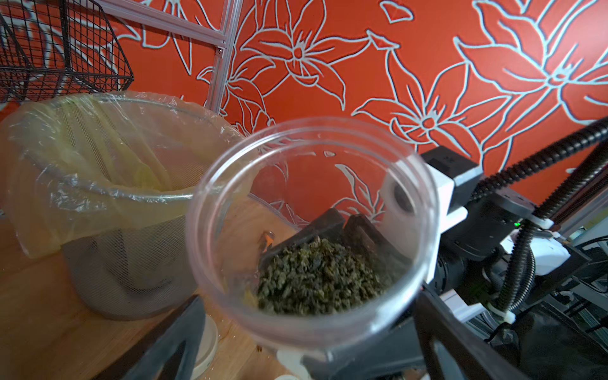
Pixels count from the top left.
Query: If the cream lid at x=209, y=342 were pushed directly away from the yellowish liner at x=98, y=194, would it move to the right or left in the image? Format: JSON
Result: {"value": "right"}
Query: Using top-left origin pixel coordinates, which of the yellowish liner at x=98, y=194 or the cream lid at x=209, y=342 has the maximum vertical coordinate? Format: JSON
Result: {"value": "the cream lid"}
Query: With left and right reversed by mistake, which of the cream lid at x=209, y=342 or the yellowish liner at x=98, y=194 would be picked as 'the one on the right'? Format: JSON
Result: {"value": "the yellowish liner"}
